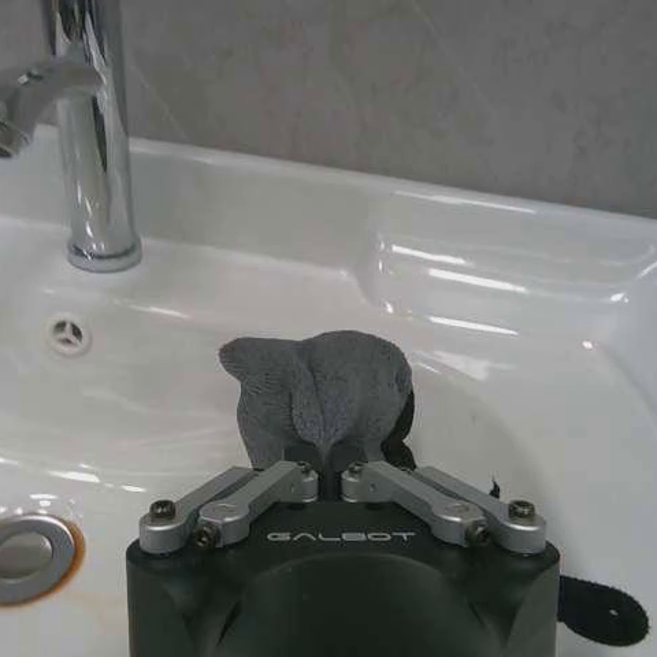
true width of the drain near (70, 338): 0.03 metres.
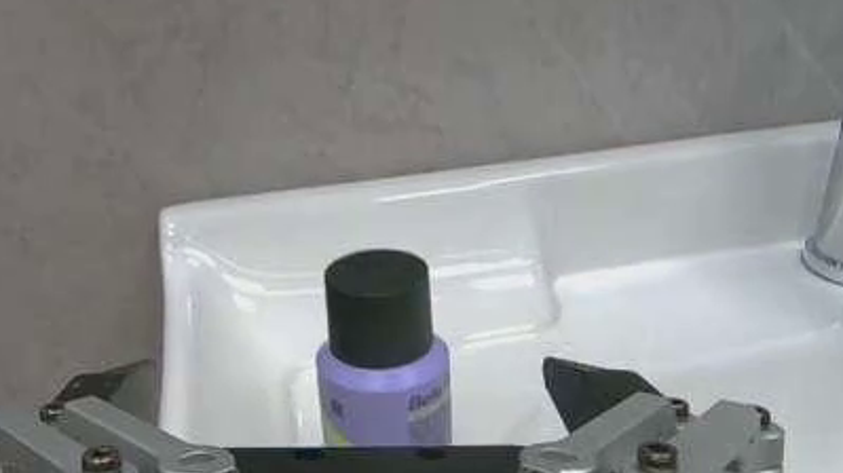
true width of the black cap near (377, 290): 0.03 metres.
